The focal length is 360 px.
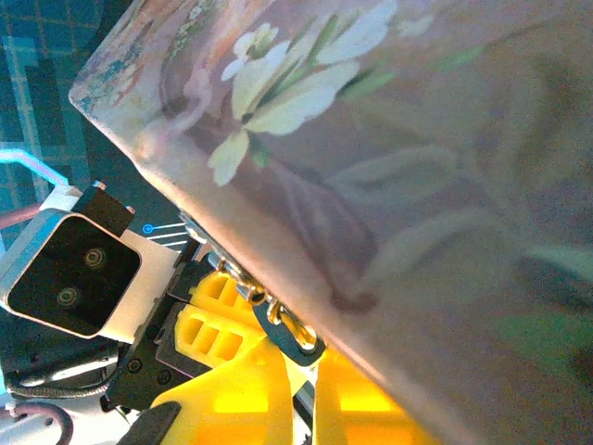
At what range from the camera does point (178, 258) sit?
0.641 ft

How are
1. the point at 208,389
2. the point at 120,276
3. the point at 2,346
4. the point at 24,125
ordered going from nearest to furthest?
the point at 208,389 → the point at 120,276 → the point at 2,346 → the point at 24,125

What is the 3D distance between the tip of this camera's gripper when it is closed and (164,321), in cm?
10.3

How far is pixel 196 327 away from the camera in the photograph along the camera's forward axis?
0.154 meters

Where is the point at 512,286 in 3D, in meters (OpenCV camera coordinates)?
(0.029, 0.008, 0.049)

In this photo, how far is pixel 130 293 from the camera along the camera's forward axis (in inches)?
6.64

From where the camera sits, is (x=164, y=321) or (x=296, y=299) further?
(x=164, y=321)

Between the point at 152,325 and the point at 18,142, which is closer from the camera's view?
the point at 152,325

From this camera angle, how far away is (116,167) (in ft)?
1.937

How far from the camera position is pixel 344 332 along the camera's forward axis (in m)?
0.058

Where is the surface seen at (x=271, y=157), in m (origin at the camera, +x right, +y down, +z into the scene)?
(-0.006, -0.017, 0.087)

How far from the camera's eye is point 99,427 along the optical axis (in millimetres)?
262

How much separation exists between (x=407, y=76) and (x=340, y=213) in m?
0.029

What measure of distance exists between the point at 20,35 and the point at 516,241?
25.02 inches

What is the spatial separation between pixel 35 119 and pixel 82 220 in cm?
49.1

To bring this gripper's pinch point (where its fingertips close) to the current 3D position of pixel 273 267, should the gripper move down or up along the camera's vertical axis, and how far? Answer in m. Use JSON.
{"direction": "up", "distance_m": 0.026}

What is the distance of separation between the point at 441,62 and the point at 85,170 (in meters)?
0.623

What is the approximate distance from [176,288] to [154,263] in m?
0.020

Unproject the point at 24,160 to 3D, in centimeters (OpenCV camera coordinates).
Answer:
(-39.8, -9.5, 52.2)

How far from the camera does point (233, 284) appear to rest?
155 millimetres

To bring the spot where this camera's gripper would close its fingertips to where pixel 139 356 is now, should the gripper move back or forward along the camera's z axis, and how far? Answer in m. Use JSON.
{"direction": "forward", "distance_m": 0.072}

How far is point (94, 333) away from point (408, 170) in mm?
152

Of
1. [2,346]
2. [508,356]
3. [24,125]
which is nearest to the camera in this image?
[508,356]

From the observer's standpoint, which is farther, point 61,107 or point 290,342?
point 61,107

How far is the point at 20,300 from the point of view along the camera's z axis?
0.432 feet

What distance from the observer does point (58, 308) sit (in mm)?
142

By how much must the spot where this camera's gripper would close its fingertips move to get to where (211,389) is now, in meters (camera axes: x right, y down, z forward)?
(-0.017, -0.004, -0.026)
